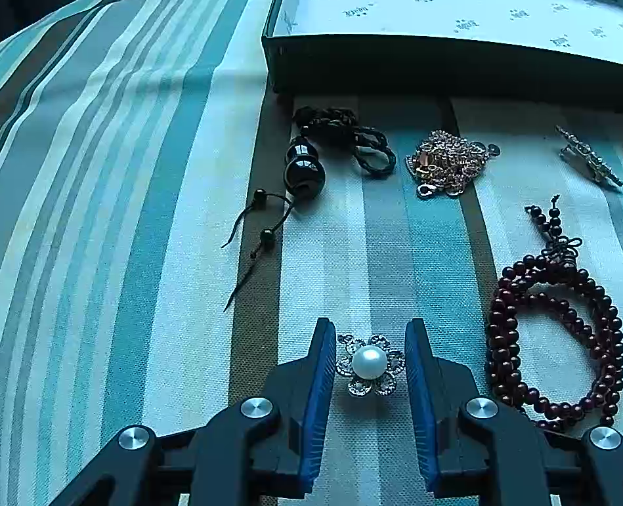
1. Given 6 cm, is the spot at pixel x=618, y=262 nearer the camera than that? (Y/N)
N
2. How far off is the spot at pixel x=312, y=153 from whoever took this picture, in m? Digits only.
0.169
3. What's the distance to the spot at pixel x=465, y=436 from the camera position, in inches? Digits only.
2.8
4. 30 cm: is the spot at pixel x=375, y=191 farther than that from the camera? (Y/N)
N
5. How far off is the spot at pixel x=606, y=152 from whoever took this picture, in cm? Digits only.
16.8
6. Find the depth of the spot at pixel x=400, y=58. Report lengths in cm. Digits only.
17.5
